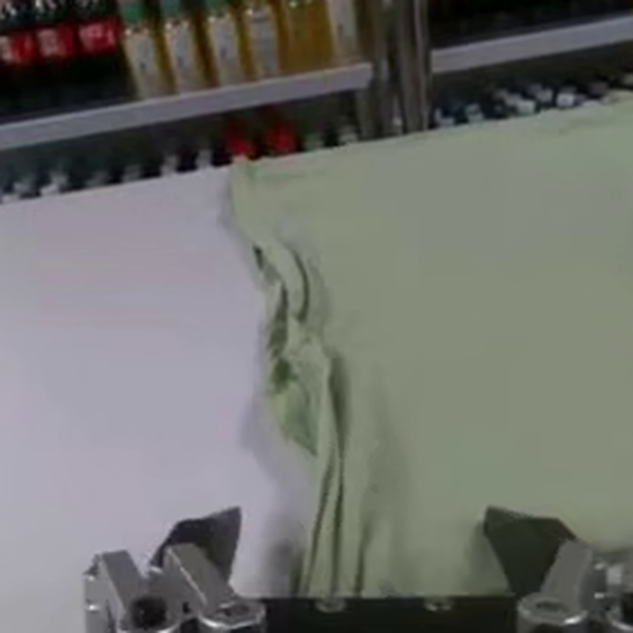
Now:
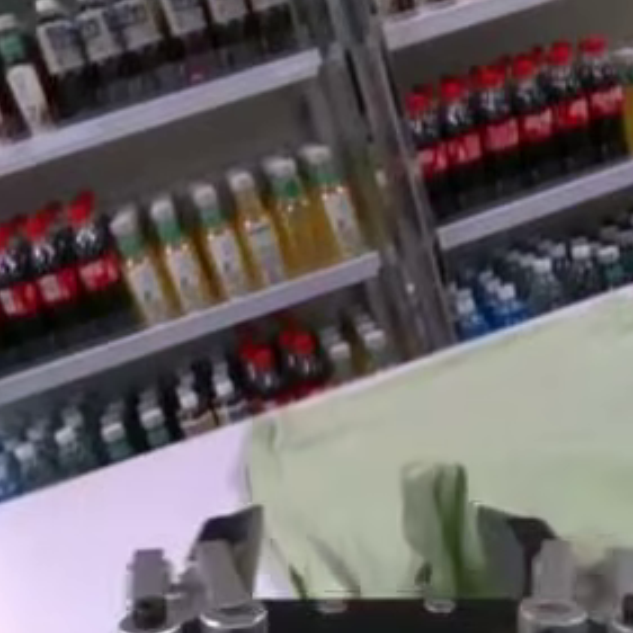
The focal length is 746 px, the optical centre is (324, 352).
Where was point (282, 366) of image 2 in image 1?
hidden
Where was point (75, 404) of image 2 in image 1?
[61, 166]
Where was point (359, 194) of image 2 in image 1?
[363, 2]
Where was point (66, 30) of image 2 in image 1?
out of view
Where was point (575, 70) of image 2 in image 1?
out of view
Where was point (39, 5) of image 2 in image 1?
out of view
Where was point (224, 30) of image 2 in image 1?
out of view
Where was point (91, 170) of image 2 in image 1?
out of view
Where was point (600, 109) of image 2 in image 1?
out of view
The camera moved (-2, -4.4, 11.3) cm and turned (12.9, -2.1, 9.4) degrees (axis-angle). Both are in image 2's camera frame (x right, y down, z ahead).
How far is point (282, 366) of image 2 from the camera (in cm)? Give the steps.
Match in image 1: hidden, so can't triangulate
Depth by eye ≈ 139.9 cm
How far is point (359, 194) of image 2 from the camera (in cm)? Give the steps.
Match in image 1: (363, 2)
Lens distortion: small
Corrected for the turn = (363, 2) rotated by (-12.9, 2.1, -9.4) degrees = (346, 186)
Parallax in x = 346 − 359 = -13 px
Pixels from centre = 346 − 324 = 22 px
Depth = (focal length × move right − pixels from centre × move ahead) ÷ parallax = (746 × (-2) − 22 × 11.3) ÷ (-13) = (-1492 − 248.6) ÷ (-13) = -1740.6 ÷ (-13) = 133.9 cm
